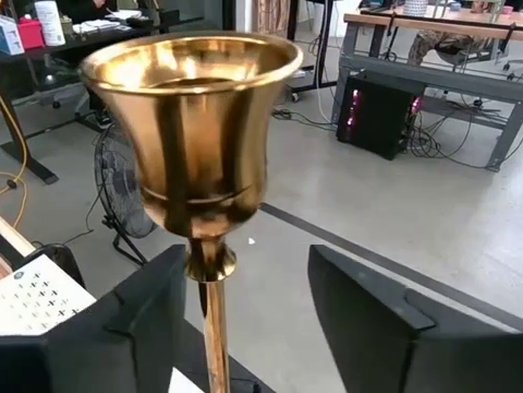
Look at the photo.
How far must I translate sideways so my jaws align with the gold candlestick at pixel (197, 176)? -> Left by 1.6 centimetres
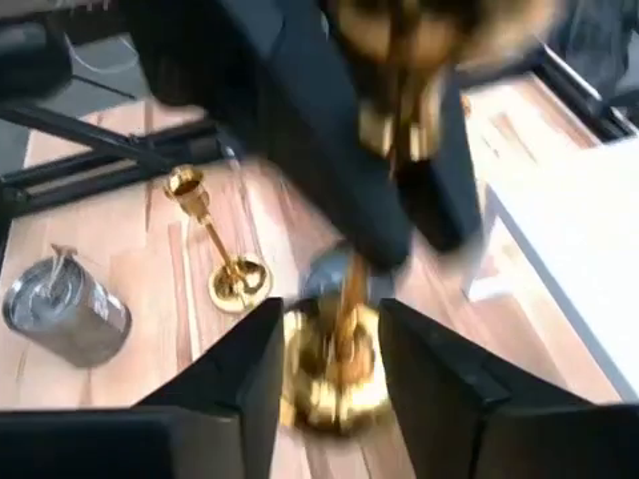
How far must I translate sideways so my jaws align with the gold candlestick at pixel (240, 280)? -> Left by 7.3 centimetres
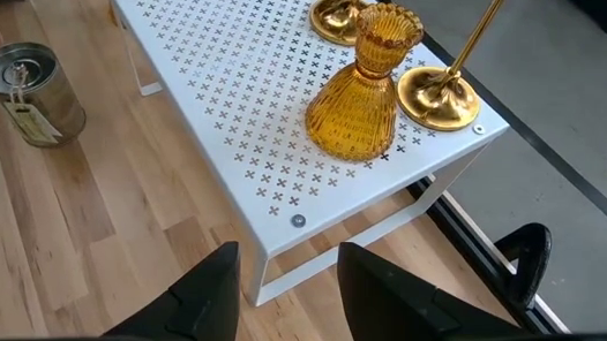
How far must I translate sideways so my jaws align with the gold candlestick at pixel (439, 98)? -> Right by 12.8 centimetres
